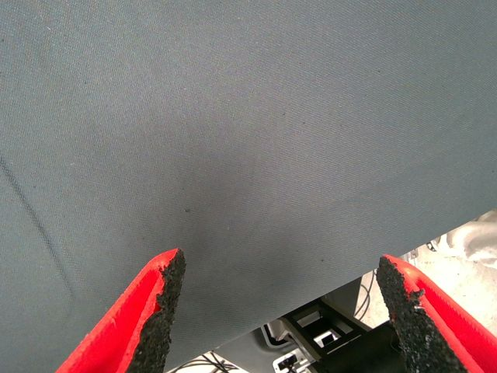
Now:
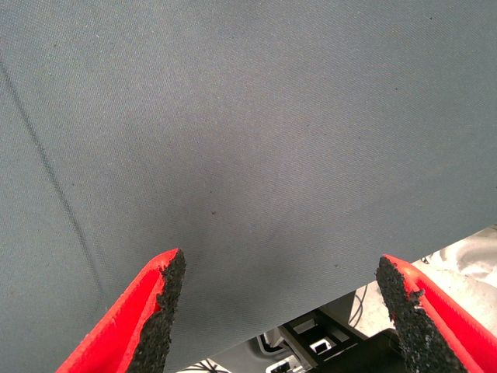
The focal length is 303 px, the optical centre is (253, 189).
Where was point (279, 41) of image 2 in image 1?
[247, 25]
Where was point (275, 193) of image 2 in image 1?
[252, 187]
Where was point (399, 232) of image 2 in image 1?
[389, 223]
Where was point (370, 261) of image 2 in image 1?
[360, 254]
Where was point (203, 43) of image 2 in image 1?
[165, 31]
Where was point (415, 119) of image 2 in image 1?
[401, 102]
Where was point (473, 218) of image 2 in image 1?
[468, 205]
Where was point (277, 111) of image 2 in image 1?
[250, 100]
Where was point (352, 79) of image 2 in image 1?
[330, 62]
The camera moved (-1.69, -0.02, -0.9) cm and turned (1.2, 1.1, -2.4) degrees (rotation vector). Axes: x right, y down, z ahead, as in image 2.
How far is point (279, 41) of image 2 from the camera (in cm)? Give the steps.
In image 1: (247, 25)
Lens distortion: small
Corrected for the turn = (247, 25) rotated by (-1.2, -1.1, 2.4) degrees = (248, 33)
Parallax in x = 248 - 279 = -31 px
Pixels from centre = 248 - 253 = -5 px
Depth = (focal length · move right - pixels from centre · move ahead) / parallax = (303 · (-1.69) - (-5) · (-0.9)) / (-31) = (-512.07 - 4.5) / (-31) = -516.57 / (-31) = 16.7 cm
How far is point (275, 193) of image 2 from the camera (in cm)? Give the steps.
In image 1: (252, 187)
Lens distortion: small
Corrected for the turn = (252, 187) rotated by (-1.2, -1.1, 2.4) degrees = (246, 193)
Parallax in x = 246 - 275 = -29 px
Pixels from centre = 246 - 253 = -7 px
Depth = (focal length · move right - pixels from centre · move ahead) / parallax = (303 · (-1.69) - (-7) · (-0.9)) / (-29) = (-512.07 - 6.3) / (-29) = -518.37 / (-29) = 17.9 cm
